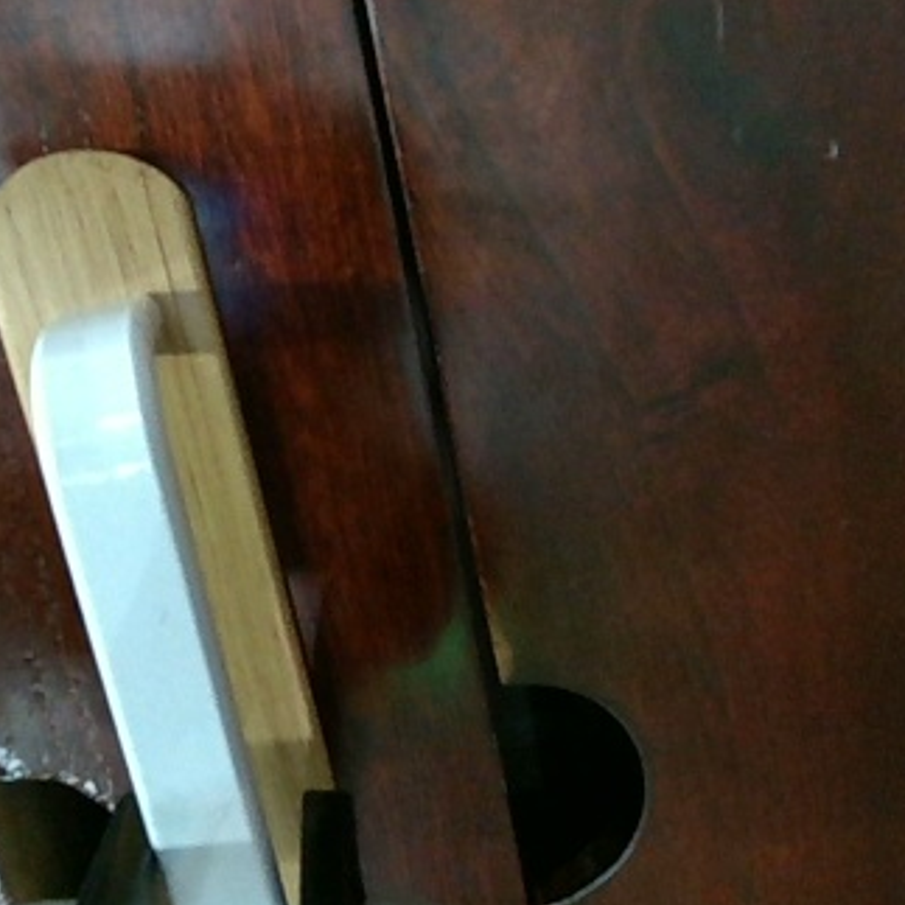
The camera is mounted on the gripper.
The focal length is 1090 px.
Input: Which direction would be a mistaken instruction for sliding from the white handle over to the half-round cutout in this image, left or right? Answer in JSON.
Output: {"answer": "left"}
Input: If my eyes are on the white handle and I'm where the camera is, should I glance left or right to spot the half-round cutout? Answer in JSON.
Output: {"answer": "right"}
